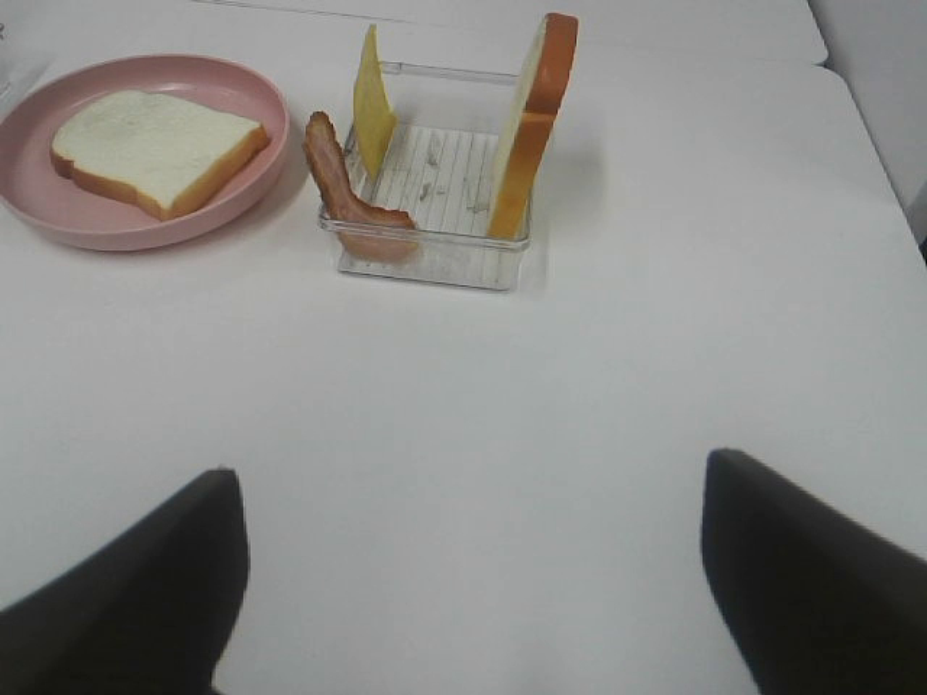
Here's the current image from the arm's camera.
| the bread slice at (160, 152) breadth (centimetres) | 13.0 |
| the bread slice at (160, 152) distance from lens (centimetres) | 51.2 |
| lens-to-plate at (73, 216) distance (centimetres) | 49.7 |
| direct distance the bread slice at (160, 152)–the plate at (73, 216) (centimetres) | 7.2 |
